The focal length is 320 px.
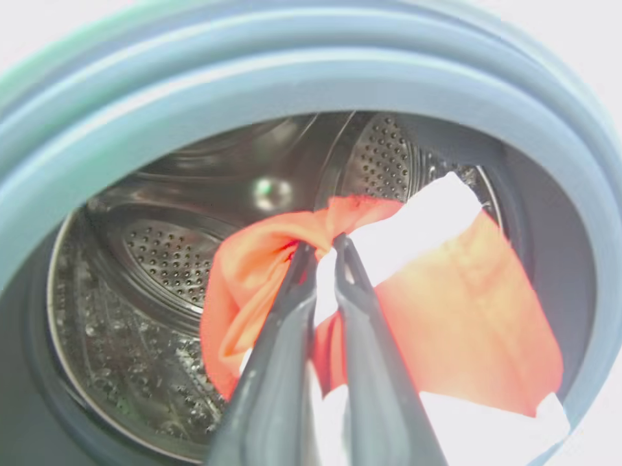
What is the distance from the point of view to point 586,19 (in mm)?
94

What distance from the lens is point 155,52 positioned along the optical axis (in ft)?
0.274

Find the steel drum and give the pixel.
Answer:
(166, 259)

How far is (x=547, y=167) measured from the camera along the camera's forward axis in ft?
0.398

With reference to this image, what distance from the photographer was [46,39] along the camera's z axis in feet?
0.270

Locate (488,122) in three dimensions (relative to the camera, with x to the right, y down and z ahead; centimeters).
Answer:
(6.1, -3.8, 10.5)

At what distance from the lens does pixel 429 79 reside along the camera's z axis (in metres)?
0.095

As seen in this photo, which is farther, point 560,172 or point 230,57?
point 560,172

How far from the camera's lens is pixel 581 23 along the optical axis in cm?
9.5

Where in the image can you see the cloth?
(464,305)

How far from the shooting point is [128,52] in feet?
0.271

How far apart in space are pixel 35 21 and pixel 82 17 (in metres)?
0.012

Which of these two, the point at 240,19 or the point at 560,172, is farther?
the point at 560,172

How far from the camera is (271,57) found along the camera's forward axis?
0.287 ft

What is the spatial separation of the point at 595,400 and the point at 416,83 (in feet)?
0.780

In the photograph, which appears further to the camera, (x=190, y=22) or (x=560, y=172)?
(x=560, y=172)

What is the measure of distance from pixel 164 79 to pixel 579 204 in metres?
0.166

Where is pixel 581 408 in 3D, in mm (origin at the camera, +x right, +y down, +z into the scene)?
(177, 116, 195)

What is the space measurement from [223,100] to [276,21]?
25mm
